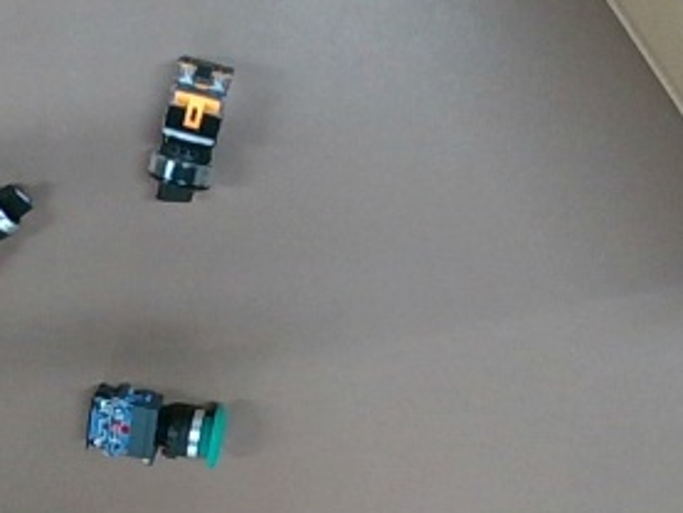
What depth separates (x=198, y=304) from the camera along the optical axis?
55.2 cm

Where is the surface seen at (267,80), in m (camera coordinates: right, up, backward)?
(-0.041, 0.096, -0.527)

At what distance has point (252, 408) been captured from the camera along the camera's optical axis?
56.8cm

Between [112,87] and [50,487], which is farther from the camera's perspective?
[50,487]

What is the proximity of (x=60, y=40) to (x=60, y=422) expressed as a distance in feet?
0.74

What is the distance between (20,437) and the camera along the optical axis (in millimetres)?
561

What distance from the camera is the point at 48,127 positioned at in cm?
52.2

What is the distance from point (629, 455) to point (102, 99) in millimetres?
377

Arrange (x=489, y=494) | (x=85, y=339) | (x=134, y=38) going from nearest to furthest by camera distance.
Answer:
(x=134, y=38)
(x=85, y=339)
(x=489, y=494)

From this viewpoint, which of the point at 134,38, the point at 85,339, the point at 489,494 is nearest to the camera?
the point at 134,38

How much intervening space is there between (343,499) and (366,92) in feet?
0.81

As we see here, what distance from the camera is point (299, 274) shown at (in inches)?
21.75

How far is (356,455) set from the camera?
58.0 cm

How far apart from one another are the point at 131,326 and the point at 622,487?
0.32 meters

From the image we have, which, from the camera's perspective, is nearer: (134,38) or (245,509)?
(134,38)

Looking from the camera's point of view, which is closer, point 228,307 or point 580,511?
point 228,307

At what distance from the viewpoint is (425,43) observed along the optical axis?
0.53 m

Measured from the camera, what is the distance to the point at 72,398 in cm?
55.8

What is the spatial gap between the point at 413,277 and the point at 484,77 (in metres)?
0.12

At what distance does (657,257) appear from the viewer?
0.57m

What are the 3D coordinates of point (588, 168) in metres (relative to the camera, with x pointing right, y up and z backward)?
(0.135, 0.048, -0.552)

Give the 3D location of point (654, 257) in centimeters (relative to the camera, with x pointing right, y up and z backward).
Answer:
(17.7, -0.2, -56.7)

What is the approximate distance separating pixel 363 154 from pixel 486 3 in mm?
102
